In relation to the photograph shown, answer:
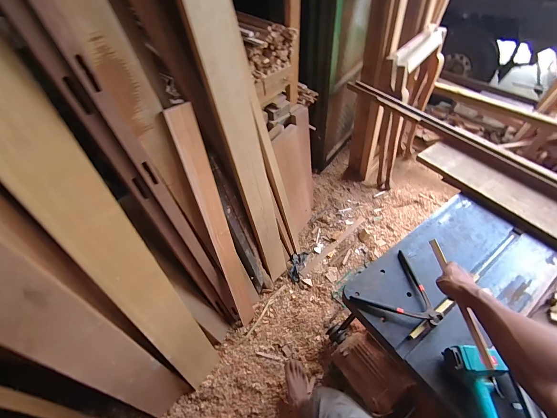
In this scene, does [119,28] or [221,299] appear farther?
[221,299]

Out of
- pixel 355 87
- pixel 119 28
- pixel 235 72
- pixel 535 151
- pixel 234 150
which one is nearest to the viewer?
pixel 119 28

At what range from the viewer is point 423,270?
2.728 feet

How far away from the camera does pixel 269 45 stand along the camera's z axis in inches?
42.36

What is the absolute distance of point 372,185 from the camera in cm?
218.4

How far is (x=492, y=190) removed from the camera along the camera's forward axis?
96.5 centimetres

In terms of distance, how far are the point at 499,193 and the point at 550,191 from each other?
152mm

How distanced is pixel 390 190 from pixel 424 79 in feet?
2.604

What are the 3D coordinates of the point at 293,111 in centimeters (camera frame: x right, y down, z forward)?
(7.6, -47.4, 136.5)

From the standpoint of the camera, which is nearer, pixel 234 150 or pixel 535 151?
pixel 234 150

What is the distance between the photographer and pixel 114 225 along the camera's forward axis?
71.8 centimetres

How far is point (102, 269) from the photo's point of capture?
0.727 m

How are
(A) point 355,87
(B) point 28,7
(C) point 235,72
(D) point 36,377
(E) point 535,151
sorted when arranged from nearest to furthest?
(B) point 28,7 → (C) point 235,72 → (D) point 36,377 → (A) point 355,87 → (E) point 535,151

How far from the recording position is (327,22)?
1.434m

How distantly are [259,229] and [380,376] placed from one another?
73.3cm

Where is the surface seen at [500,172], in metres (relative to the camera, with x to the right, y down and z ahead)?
(0.816, -0.134, 1.025)

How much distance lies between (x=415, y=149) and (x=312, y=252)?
1.386 meters

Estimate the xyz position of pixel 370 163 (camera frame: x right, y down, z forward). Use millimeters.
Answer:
(702, -346, 2125)

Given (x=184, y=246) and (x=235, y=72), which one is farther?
(x=184, y=246)

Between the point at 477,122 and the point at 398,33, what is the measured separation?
128.0cm

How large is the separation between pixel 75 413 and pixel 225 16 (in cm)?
131.4

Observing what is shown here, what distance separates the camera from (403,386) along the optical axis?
1033 millimetres

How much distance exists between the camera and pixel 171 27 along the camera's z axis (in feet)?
2.114
